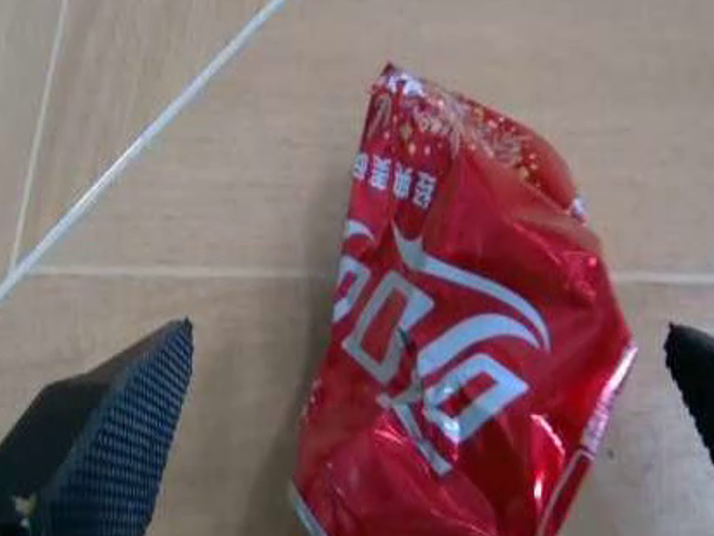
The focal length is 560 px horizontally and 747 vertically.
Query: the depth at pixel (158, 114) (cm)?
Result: 22.0
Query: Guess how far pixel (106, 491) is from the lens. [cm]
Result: 8.5
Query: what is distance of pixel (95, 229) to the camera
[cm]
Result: 21.0
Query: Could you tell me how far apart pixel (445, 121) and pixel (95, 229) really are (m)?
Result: 0.140
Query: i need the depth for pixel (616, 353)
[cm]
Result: 11.0
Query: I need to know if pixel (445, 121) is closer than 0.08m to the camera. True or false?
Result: False.
